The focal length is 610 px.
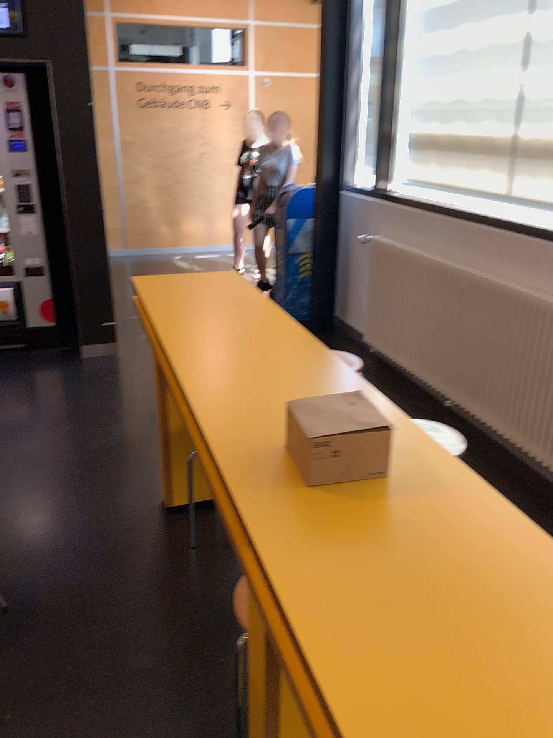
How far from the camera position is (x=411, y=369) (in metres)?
3.89

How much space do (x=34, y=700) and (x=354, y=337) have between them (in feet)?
10.5

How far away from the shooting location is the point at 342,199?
4590 millimetres

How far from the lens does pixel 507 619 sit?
88 cm

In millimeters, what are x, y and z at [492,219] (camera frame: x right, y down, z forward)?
(1095, -714, 3096)

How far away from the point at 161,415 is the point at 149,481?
0.44m

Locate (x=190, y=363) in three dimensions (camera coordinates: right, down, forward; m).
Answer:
(-0.25, 0.01, 1.81)

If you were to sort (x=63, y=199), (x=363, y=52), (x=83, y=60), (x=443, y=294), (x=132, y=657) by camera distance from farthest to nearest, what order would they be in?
(x=363, y=52) > (x=63, y=199) > (x=83, y=60) > (x=443, y=294) > (x=132, y=657)

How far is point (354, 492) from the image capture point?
1.18 meters

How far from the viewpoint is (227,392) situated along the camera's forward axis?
161 cm

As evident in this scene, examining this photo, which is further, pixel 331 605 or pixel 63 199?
pixel 63 199

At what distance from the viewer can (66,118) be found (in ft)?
12.6

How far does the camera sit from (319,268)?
4.72 m

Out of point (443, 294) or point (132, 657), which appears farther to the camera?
point (443, 294)

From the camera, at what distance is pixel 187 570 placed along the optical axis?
227 centimetres

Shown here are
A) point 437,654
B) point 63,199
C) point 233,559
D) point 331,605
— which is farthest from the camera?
point 63,199

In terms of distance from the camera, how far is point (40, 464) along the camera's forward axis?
9.73 ft

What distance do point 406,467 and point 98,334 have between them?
346 centimetres

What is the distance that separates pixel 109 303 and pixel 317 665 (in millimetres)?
3834

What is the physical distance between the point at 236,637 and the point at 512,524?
118 centimetres

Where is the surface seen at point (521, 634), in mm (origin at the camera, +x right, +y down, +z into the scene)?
(345, 382, 860)

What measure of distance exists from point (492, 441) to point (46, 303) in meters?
3.12
